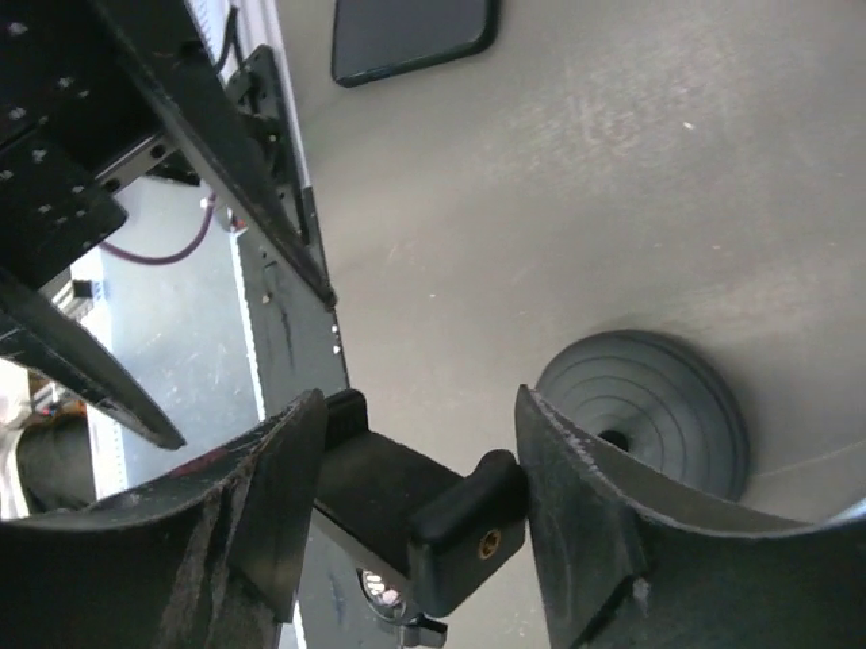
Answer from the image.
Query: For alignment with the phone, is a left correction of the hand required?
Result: Yes.
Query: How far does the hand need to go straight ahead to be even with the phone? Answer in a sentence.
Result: The phone is 0.324 m ahead.
